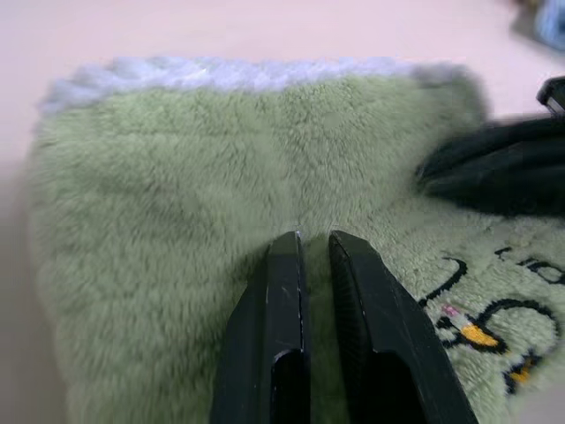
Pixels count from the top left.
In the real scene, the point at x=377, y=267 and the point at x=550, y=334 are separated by 0.06 metres, point to point.
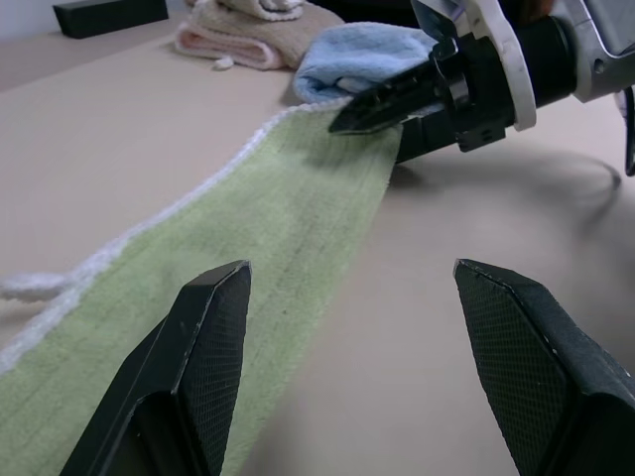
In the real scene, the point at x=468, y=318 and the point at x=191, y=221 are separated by 0.17 metres, point to point.
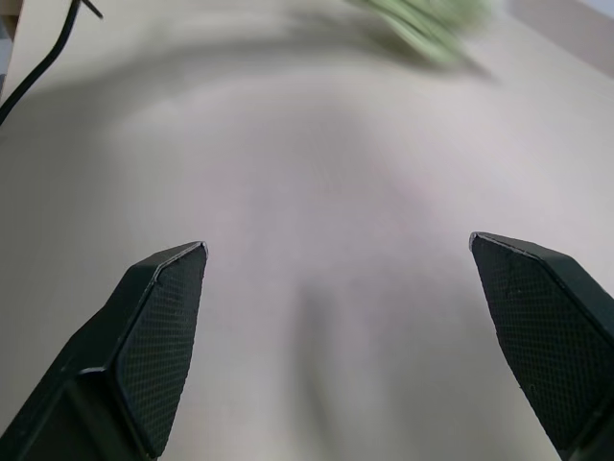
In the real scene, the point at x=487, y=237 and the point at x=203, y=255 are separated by 0.07 metres, point to point.
